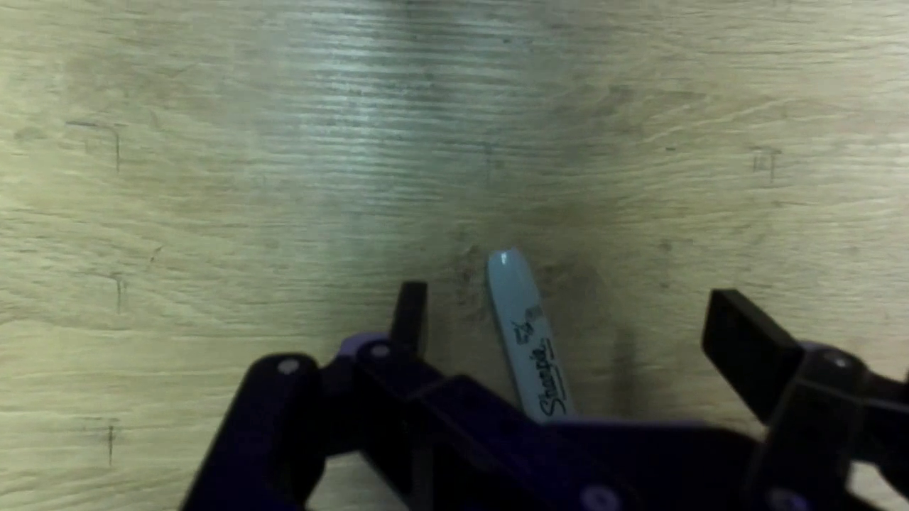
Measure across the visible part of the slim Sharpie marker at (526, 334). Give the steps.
Physical span ≈ 2.1 cm
Edges: (502, 342), (550, 328)
Apparent span = √((550 − 502)² + (342 − 328)²) = 50 px
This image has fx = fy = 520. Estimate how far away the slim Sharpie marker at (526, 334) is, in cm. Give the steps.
Distance = focal length × physical span ÷ apparent span = 520 × 2.1 ÷ 50 = 21.8 cm
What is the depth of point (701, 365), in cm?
24.2
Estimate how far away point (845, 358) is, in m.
0.12
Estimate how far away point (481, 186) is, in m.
0.23
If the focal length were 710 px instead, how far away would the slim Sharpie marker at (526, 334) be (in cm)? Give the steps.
Distance = focal length × physical span ÷ apparent span = 710 × 2.1 ÷ 50 = 29.8 cm
